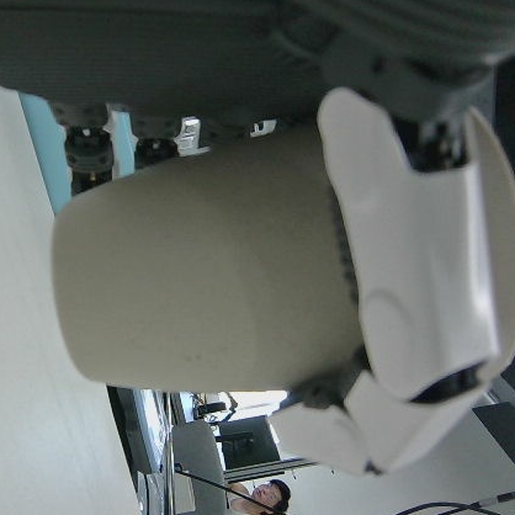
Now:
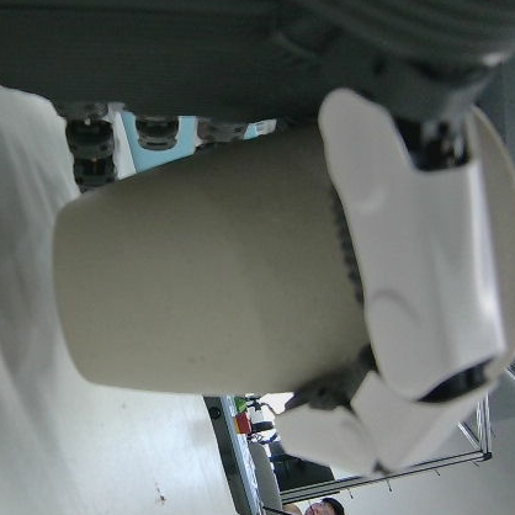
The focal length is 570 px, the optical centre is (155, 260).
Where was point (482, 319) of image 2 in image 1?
moved
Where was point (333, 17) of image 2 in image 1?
on the gripper
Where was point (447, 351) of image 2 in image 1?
moved
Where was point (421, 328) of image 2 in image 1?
moved
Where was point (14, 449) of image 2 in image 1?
out of view
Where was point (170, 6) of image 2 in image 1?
on the gripper
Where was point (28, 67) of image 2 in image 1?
on the gripper
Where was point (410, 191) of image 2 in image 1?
moved
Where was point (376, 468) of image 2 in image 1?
on the gripper
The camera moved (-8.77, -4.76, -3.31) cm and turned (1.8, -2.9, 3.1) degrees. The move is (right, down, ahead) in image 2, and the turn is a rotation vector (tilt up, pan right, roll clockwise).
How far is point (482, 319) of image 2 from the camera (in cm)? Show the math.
In image 1: it moved, so can't triangulate
Estimated depth ≈ 7.9 cm
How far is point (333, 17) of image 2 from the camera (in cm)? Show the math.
In image 1: it moves with the camera, so can't triangulate
Estimated depth ≈ 6.3 cm
